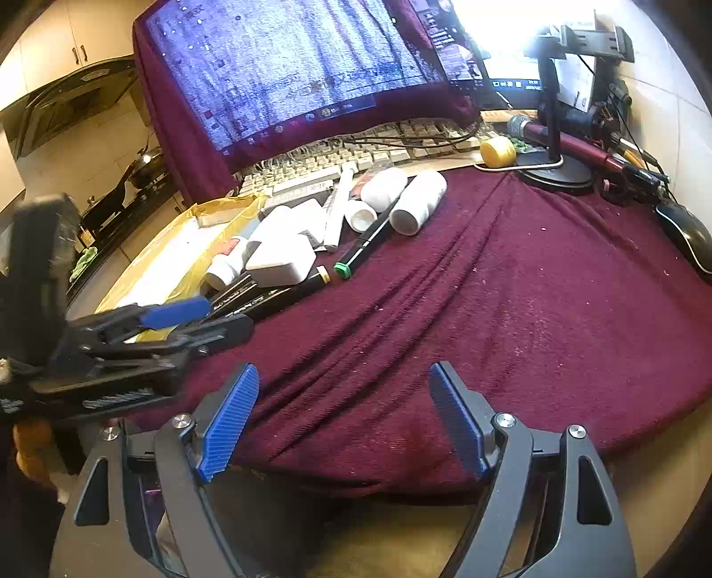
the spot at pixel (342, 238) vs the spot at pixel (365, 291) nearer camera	spot at pixel (365, 291)
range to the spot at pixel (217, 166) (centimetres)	40.4
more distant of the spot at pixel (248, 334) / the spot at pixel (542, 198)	spot at pixel (542, 198)
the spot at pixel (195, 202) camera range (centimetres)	42.5
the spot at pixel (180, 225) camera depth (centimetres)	40.8
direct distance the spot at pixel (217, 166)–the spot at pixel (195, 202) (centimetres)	7.7
